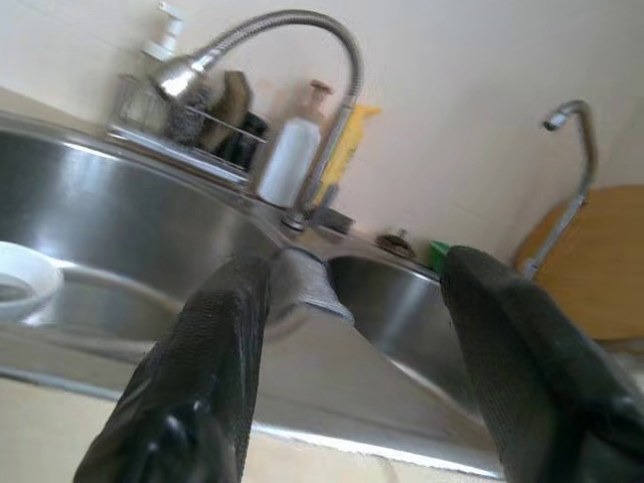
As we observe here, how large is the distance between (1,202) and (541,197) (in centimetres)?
85.8

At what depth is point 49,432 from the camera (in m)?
0.144

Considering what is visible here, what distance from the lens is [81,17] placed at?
54.2cm

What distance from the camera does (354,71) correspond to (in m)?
0.517

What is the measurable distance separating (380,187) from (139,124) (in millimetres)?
390

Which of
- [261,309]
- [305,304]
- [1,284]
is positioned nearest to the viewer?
[261,309]

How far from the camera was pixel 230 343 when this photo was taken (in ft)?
0.204

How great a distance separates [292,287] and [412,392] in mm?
153

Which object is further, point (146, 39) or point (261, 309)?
point (146, 39)

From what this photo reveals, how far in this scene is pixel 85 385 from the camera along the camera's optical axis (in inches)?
6.56

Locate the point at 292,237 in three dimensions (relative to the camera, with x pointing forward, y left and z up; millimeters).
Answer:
(535, 41, -3)

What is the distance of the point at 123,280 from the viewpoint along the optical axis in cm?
54.3

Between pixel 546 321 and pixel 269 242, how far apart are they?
1.485ft

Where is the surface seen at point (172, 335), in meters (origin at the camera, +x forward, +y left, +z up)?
(0.064, 0.024, -0.016)

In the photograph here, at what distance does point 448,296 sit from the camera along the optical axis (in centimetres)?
10.2

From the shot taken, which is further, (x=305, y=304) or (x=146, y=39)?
(x=146, y=39)

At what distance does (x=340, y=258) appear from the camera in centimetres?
57.3
